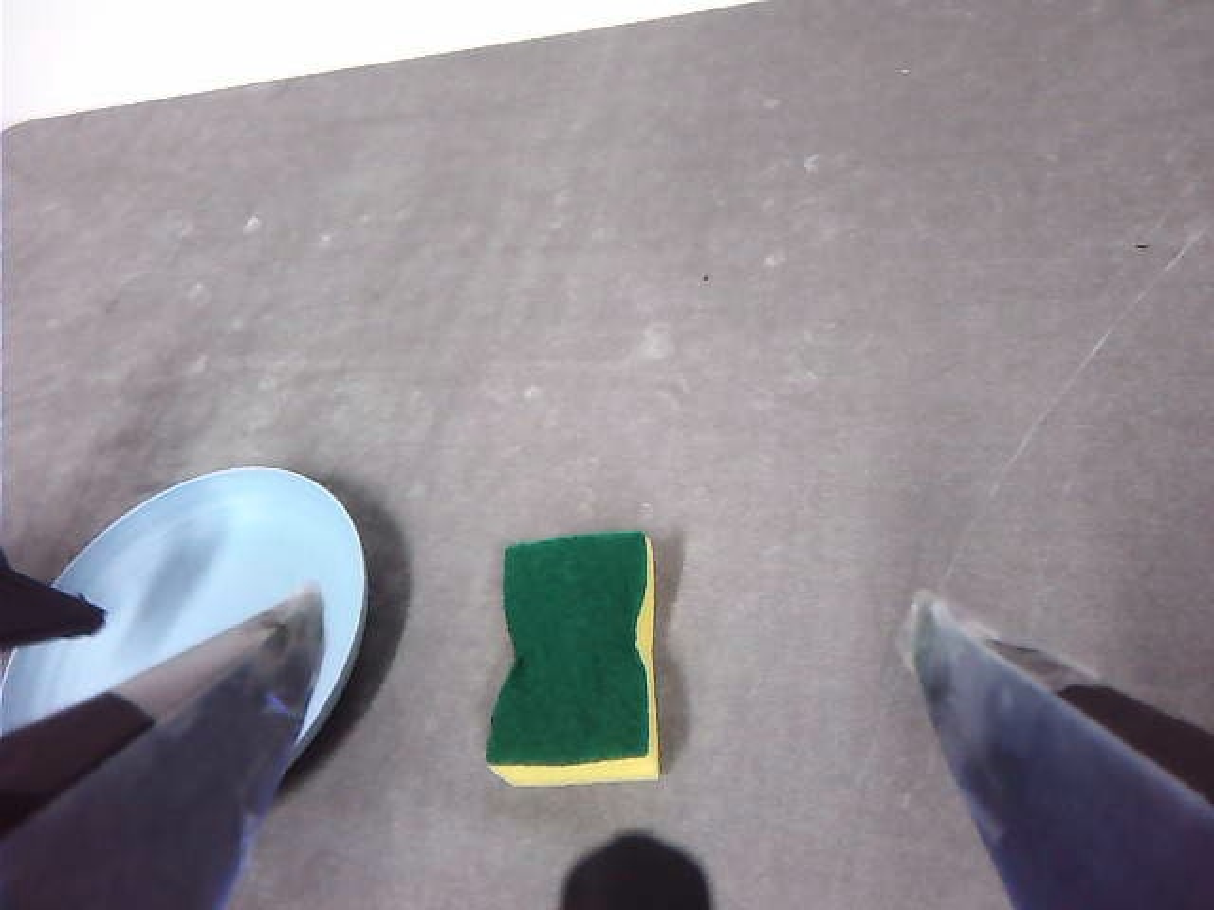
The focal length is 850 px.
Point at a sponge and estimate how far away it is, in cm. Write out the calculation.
Pixel: (573, 655)
Edge pixels: (567, 536), (574, 783)
Size in the image = sqrt((574 - 567)^2 + (783 - 536)^2) = 247 px
Actual size ≈ 10.3 cm
Depth = focal length * actual size / size in the image = 850 * 10.3 / 247 = 35.4 cm
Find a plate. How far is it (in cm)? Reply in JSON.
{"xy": [211, 571], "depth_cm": 46.5}
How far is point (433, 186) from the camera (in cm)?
62.7
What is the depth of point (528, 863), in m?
0.35
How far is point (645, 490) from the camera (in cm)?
43.2
